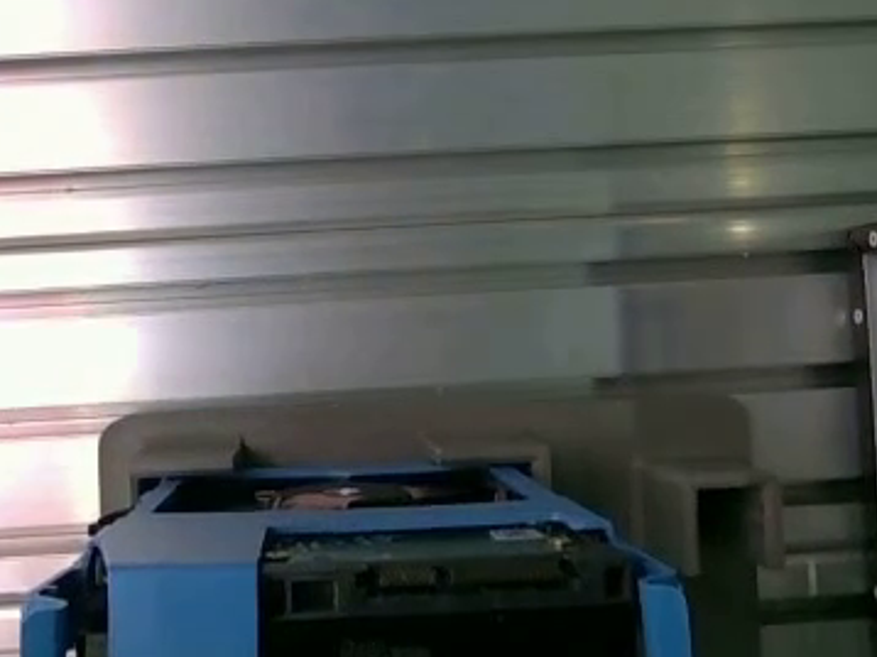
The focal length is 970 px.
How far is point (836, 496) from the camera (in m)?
0.331
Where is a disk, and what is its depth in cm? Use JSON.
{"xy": [361, 589], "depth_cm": 17.3}
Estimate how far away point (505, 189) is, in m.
0.331
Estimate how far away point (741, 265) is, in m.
0.332
